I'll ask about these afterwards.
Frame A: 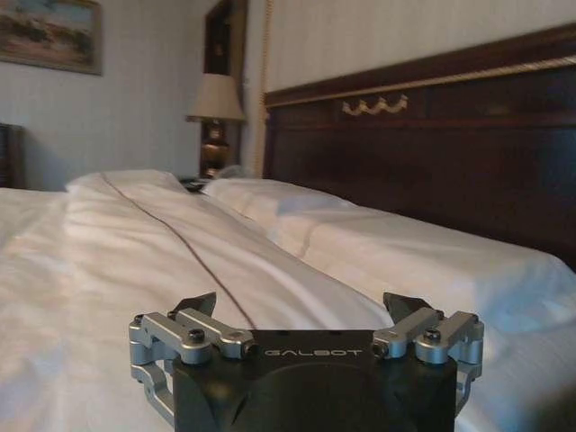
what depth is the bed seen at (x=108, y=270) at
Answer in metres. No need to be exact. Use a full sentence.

Relative to the camera, the bed seen at (x=108, y=270) sits at a depth of 0.5 metres.

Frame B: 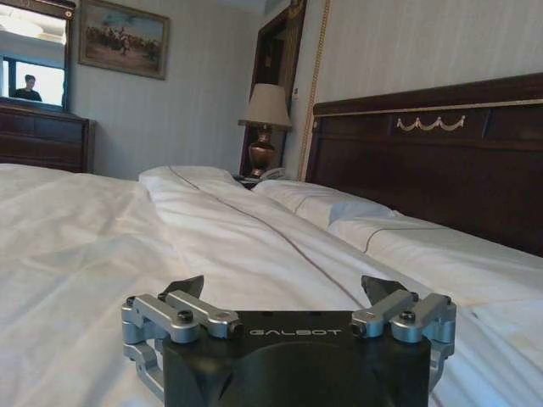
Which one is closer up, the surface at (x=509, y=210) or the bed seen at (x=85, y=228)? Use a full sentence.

Looking at the surface at (x=509, y=210) and the bed seen at (x=85, y=228), the camera sits closer to the bed seen at (x=85, y=228).

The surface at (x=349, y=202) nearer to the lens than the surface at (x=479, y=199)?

no

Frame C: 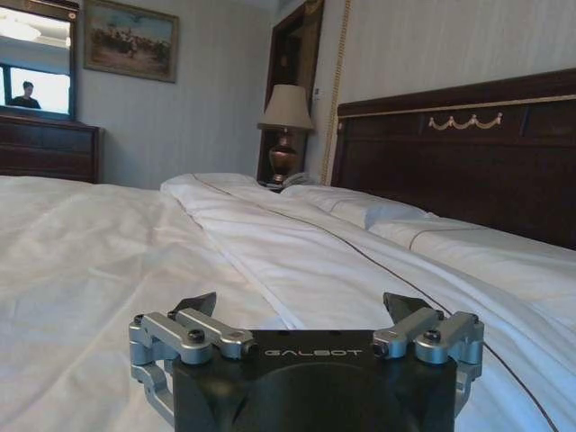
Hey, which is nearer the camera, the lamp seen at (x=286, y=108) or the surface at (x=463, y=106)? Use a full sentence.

The nearer to the camera, of the lamp seen at (x=286, y=108) and the surface at (x=463, y=106), is the surface at (x=463, y=106).

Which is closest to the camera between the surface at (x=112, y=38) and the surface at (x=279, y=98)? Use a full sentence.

Of the surface at (x=112, y=38) and the surface at (x=279, y=98), the lower depth value goes to the surface at (x=279, y=98).

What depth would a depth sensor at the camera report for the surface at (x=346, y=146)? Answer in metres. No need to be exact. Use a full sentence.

The surface at (x=346, y=146) is at a depth of 2.2 metres.

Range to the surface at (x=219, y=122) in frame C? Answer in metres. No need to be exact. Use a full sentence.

The estimated depth of the surface at (x=219, y=122) in frame C from the camera is 3.7 metres.

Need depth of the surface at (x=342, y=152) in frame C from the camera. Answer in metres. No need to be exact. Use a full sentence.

Along the camera's viewing axis, the surface at (x=342, y=152) in frame C is 2.2 metres out.

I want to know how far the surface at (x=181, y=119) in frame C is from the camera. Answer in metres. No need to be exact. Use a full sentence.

The z-distance from the camera to the surface at (x=181, y=119) in frame C is 3.6 metres.

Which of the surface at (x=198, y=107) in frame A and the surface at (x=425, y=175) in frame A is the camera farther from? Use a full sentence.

Of the surface at (x=198, y=107) in frame A and the surface at (x=425, y=175) in frame A, the one farther from the camera is the surface at (x=198, y=107) in frame A.

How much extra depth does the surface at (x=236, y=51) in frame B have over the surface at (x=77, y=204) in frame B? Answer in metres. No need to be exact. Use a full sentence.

Along the optical axis, the surface at (x=236, y=51) in frame B lies beyond the surface at (x=77, y=204) in frame B by 2.7 metres.

